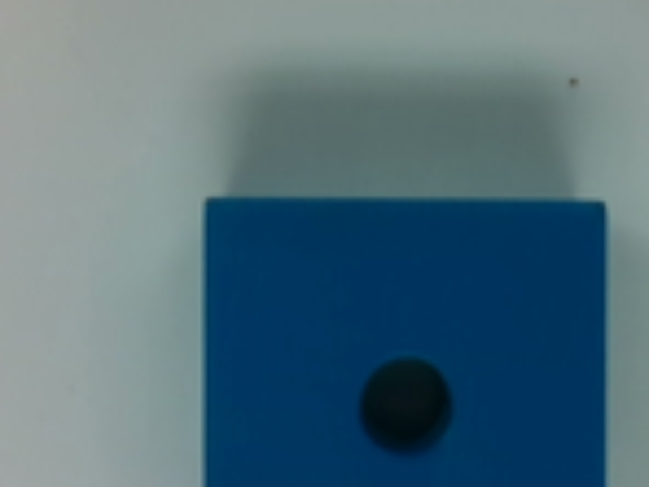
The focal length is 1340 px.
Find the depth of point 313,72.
Roughly 25.0 cm.
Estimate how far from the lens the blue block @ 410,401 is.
Maybe 22.8 cm.
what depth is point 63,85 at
About 25.1 cm from the camera.
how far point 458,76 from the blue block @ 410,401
approx 6.3 cm
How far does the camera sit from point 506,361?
Around 21.9 cm.
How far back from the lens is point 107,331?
25.0 cm.
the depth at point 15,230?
25.1 cm from the camera.
